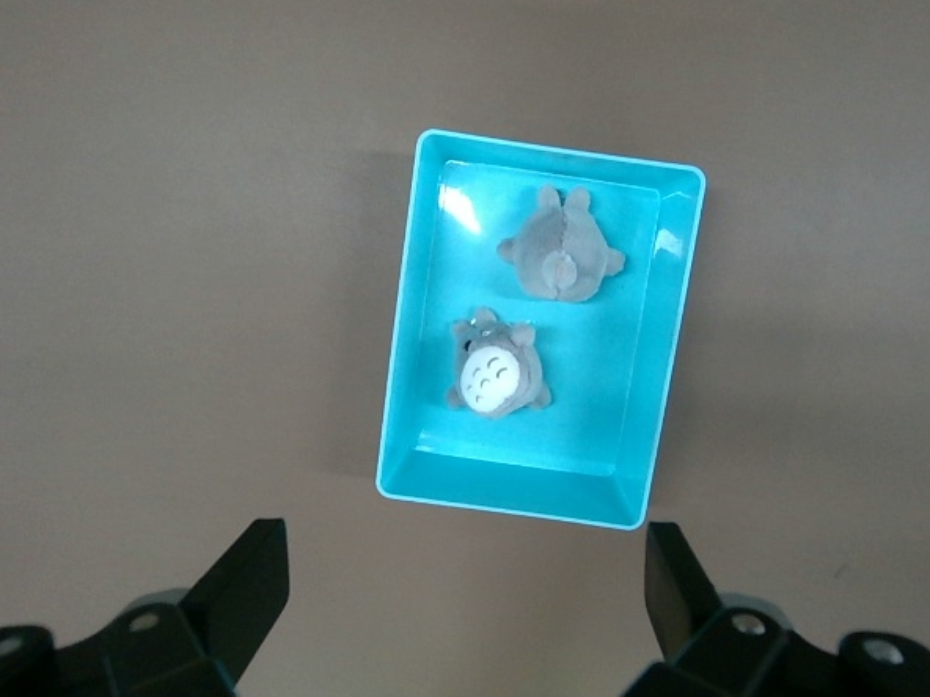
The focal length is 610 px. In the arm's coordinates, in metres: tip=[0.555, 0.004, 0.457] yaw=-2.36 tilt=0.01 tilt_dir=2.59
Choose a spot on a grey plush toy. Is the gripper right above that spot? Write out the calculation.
Grey plush toy: pixel (560, 253)
Spot straight below the gripper: (493, 355)
Gap right in the picture ≈ 0.060 m
Gap up in the picture ≈ 0.090 m
Picture right, in the arm's axes = (cos(yaw), sin(yaw)) = (cos(-2.36), sin(-2.36)) = (-0.710, -0.704)
Picture up, in the arm's axes = (-sin(yaw), cos(yaw)) = (0.704, -0.710)
Move = gap right × picture right + gap up × picture up = 0.060 × (-0.710, -0.704) + 0.090 × (0.704, -0.710) = (0.021, -0.106) m
Goal = tip + move = (0.555, 0.004) + (0.021, -0.106) = (0.576, -0.102) m
Distance to move = √(0.021² + (-0.106)²) = 0.108 m
Lined up (within 0.02 m)? 0.108 ≥ 0.02, so no
